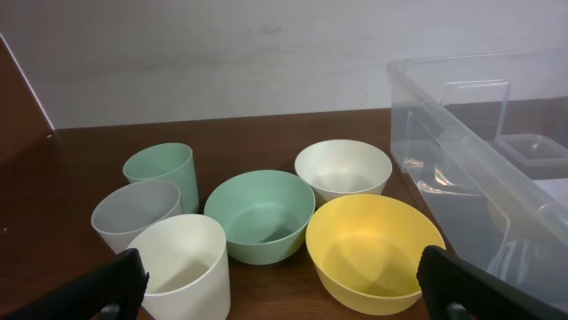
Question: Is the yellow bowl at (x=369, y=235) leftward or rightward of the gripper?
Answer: right

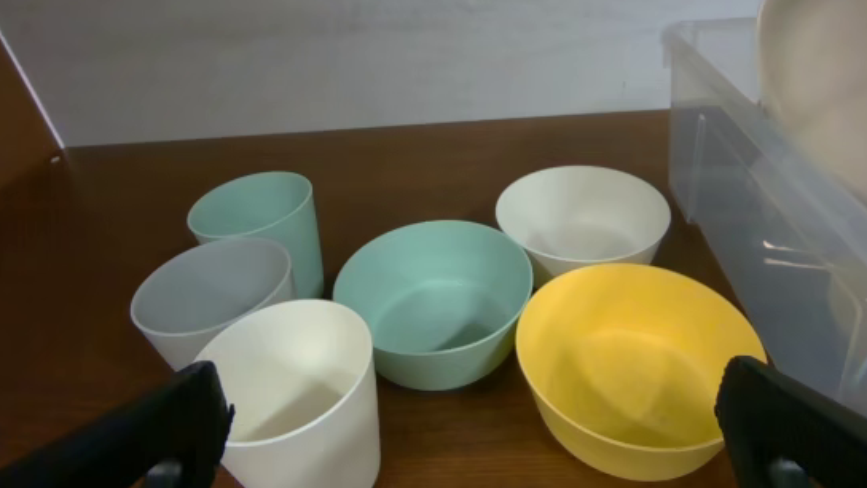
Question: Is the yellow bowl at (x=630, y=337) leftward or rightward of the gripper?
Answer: right

